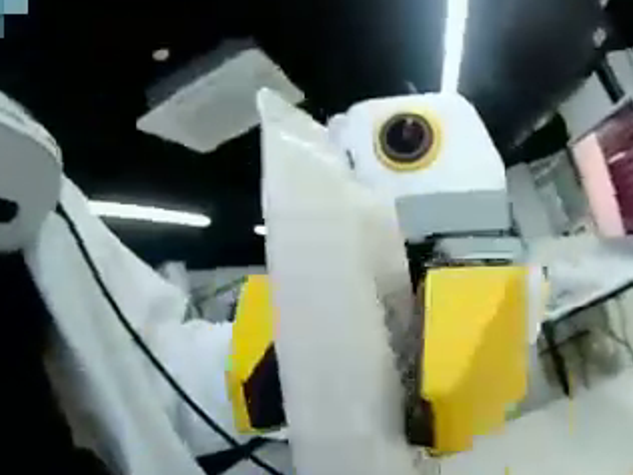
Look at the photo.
From where the picture was taken, point (x=529, y=201) is about 5.12 m away.
From where the picture was taken, point (x=239, y=217) is about 5.07 m away.
From where the picture was taken, point (x=425, y=117) is about 0.17 m away.
From where the picture was taken, point (x=383, y=39) is about 2.86 m away.
From where the picture was taken, point (x=621, y=63) is about 3.63 m away.
From where the picture was taken, point (x=193, y=63) is about 2.54 m away.
